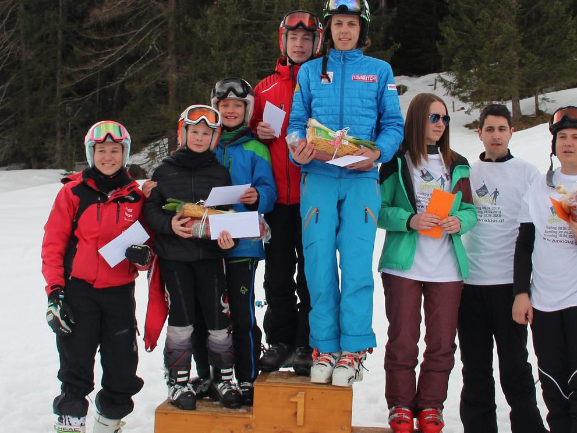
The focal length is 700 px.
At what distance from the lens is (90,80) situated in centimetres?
2419

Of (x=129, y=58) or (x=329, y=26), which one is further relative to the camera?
(x=129, y=58)

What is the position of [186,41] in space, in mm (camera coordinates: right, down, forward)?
(-2948, -5082, 20341)

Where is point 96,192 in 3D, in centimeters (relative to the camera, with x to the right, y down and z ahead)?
(-105, -13, 392)

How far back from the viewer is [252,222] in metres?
3.61

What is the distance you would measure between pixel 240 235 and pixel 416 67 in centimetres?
2625

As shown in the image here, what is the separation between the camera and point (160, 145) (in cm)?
2137

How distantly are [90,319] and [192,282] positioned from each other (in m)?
0.56

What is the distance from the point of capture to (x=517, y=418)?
3.94 meters

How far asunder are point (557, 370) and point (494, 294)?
54cm

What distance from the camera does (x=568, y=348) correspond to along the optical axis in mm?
3578

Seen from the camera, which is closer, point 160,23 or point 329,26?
point 329,26

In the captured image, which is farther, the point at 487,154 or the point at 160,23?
the point at 160,23

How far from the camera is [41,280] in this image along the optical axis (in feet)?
29.3

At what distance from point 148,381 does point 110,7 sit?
17098 millimetres

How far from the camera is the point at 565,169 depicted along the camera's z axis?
3.72 meters

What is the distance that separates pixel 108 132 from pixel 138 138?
17.7 m

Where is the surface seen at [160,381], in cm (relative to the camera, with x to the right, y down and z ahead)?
(-100, 130, 568)

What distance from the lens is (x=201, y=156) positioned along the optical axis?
12.9 ft

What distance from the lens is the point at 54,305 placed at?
372cm

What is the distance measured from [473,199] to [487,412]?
1222mm
